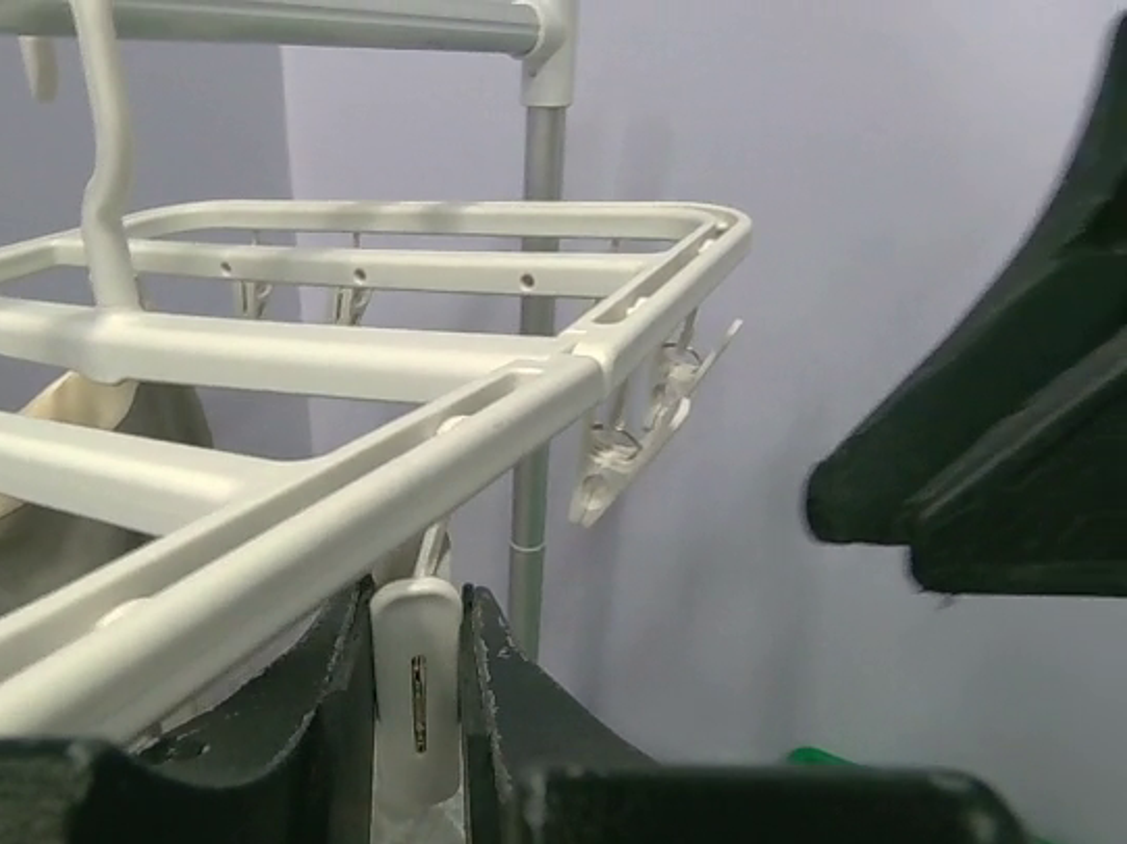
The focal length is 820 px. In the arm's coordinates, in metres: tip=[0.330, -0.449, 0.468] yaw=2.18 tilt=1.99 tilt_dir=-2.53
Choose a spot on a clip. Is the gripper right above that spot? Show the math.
Clip: pixel (414, 697)
Where the gripper would land: (426, 600)
Offset right in the picture ≈ -0.002 m
Offset up in the picture ≈ -0.023 m
Picture right, in the arm's axes = (cos(yaw), sin(yaw)) = (cos(2.18), sin(2.18)) = (-0.572, 0.820)
Picture up, in the arm's axes = (-sin(yaw), cos(yaw)) = (-0.820, -0.572)
Move = offset right · picture right + offset up · picture up = -0.002 · (-0.572, 0.820) + (-0.023) · (-0.820, -0.572) = (0.020, 0.012) m
Goal = tip + move = (0.330, -0.449) + (0.020, 0.012) = (0.350, -0.437) m
Length of the move = √(0.020² + 0.012²) = 0.023 m
Lined up (within 0.02 m)? 0.023 ≥ 0.02, so no
